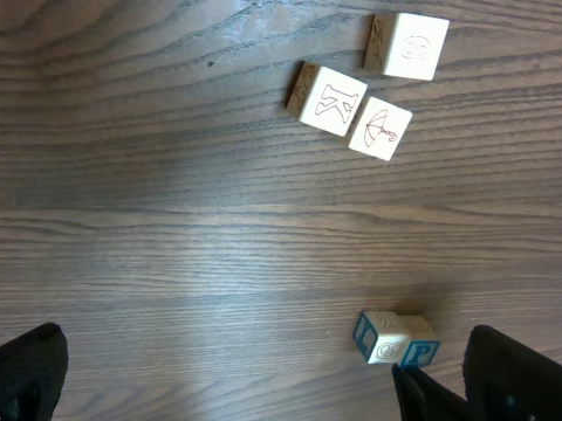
(1) How far is the fingertip position from the pretzel block (cm)? Leave out the unit.
Solution: 22.6
